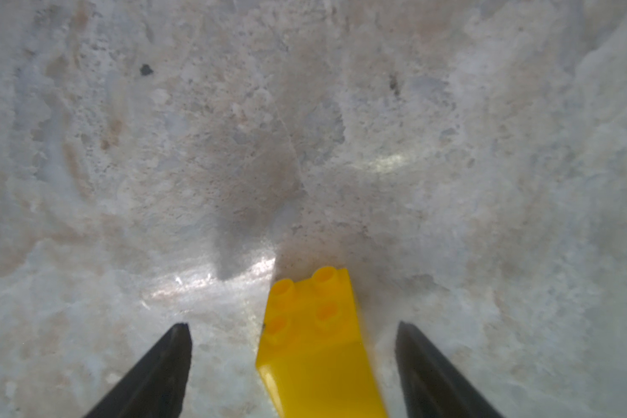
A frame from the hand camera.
How far apart are the jaw tips and the yellow brick at (317, 345)? A rough figure will do.
Answer:
0.02 m
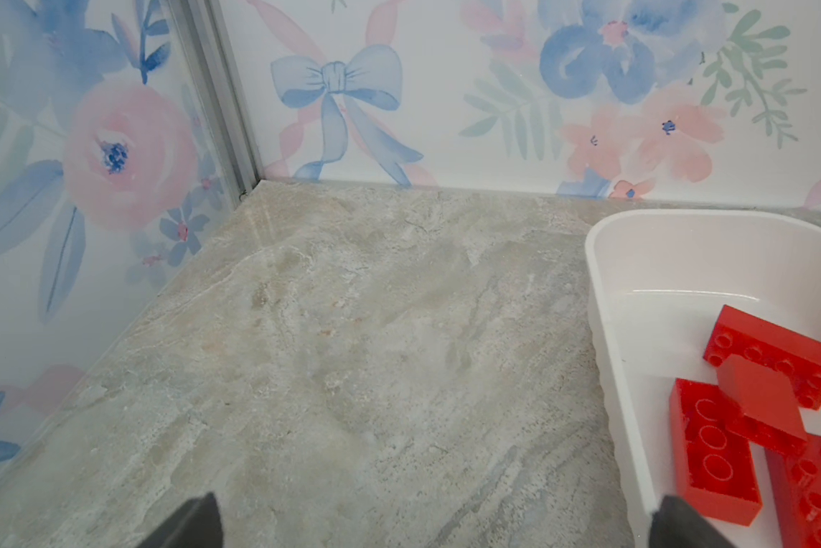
How far apart are the jaw tips and the white tub at (614, 266)? A rough figure will do.
Answer:
0.29 m
